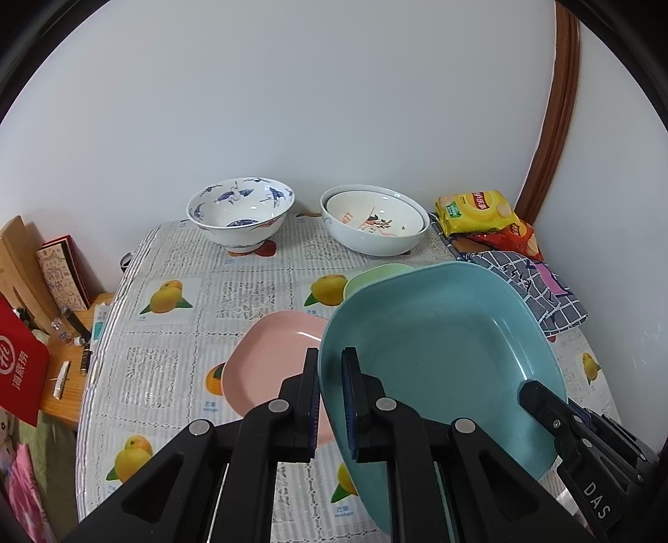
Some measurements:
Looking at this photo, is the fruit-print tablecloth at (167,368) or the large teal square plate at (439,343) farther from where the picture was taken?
fruit-print tablecloth
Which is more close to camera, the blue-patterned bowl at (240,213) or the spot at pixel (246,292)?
spot at pixel (246,292)
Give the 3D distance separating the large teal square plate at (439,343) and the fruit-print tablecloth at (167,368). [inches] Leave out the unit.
11.5
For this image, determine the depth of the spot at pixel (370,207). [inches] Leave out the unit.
20.0
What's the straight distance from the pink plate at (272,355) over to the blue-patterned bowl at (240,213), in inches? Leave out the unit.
11.9
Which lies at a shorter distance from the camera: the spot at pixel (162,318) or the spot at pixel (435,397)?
spot at pixel (435,397)
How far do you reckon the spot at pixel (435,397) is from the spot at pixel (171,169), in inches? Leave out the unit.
22.0
